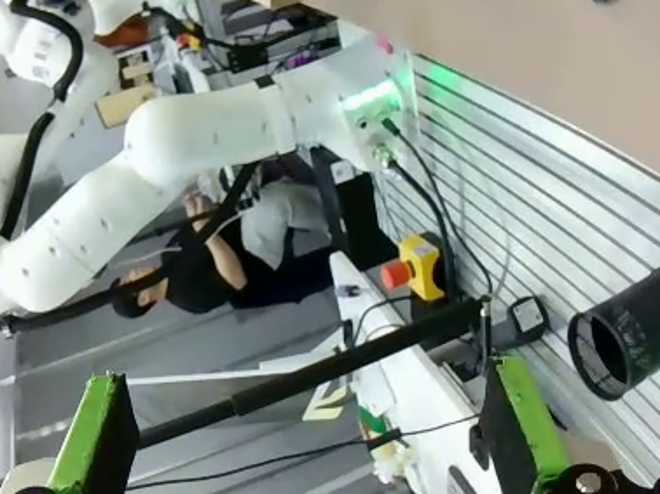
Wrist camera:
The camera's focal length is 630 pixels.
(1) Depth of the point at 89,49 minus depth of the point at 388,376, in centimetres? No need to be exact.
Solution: -17
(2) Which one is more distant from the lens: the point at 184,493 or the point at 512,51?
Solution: point at 184,493
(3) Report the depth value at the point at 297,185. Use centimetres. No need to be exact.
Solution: 304
